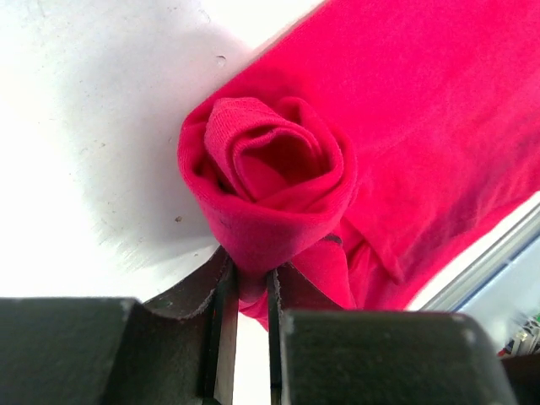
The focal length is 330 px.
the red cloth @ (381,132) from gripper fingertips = 7.6 cm.
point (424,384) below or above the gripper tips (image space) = Below.
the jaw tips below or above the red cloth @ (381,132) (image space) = Below.
